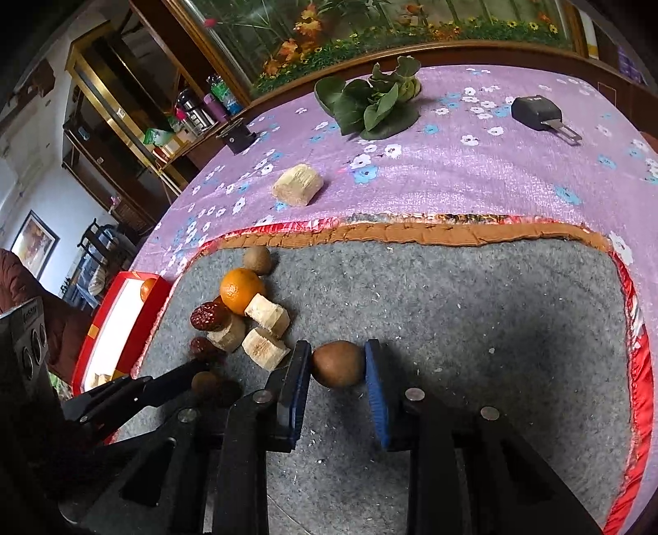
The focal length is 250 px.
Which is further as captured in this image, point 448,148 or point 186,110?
point 186,110

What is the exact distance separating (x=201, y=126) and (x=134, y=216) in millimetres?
2841

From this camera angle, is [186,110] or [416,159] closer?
[416,159]

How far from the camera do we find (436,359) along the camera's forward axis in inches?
4.32

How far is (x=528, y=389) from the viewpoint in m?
0.081

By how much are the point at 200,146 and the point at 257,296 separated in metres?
1.708

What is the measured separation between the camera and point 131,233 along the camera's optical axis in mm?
3334

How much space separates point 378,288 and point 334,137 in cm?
24.7

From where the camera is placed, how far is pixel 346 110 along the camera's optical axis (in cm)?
24.3

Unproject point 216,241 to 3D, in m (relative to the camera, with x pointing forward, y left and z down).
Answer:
(0.246, 0.127, -0.044)

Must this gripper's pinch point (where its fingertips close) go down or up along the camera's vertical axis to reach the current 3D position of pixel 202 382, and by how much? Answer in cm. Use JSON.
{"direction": "down", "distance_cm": 2.6}

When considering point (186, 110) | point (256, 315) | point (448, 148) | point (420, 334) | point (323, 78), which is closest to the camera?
point (420, 334)

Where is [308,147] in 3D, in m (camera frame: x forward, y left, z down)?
(0.306, 0.036, -0.183)

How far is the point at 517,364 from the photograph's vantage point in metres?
0.089

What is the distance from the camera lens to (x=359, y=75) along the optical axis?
34.58 inches

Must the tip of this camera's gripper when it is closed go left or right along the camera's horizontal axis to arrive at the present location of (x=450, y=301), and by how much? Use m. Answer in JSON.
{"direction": "right", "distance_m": 0.058}

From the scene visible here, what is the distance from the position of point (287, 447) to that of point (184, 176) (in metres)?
2.426

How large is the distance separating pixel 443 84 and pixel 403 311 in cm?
38.6

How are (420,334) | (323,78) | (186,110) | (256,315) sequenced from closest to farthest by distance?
1. (420,334)
2. (256,315)
3. (323,78)
4. (186,110)

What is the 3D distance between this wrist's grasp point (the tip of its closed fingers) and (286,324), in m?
0.039

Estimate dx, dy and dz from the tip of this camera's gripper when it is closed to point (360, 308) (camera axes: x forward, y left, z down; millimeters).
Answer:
(12, -13, -22)

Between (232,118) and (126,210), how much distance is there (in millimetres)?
3327

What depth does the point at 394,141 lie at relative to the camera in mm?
233

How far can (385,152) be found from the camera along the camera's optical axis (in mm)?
222

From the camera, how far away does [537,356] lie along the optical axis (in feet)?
0.279

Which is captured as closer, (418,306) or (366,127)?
(418,306)

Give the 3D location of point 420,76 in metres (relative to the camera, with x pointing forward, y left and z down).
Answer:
(0.331, -0.157, -0.380)
